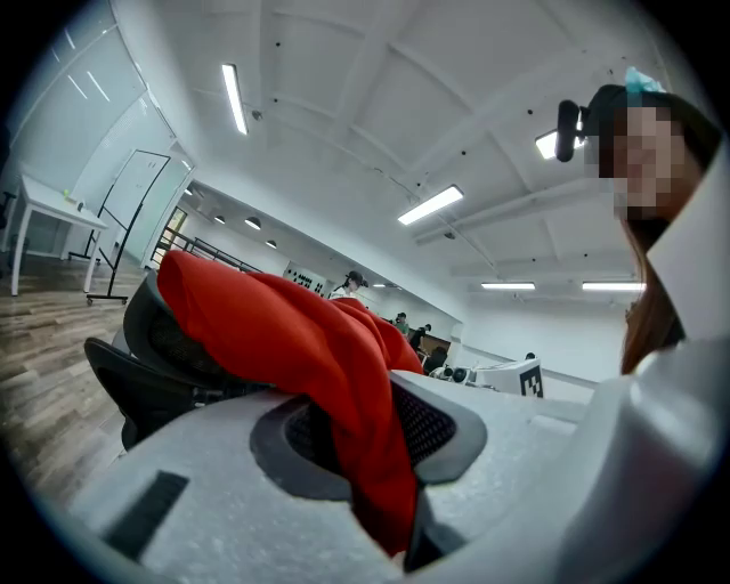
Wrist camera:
Q: the point at (422, 237) further from lens than the point at (283, 170)
Yes or no?
A: yes
Q: How far away from the viewer does the point at (233, 227) sit in m?
A: 5.57
Q: Under 1 m from the camera, the point at (294, 168)? Yes or no?
A: no
Q: How far off is the point at (399, 268) from whoever took this picture in m?
A: 4.32
Q: Next: depth of the point at (355, 201) minus depth of the point at (408, 172). Report lengths in m.
A: 1.16
Q: Please compute the straight-line distance between the point at (422, 237) and the point at (294, 168). Report lengths in m.
A: 3.47
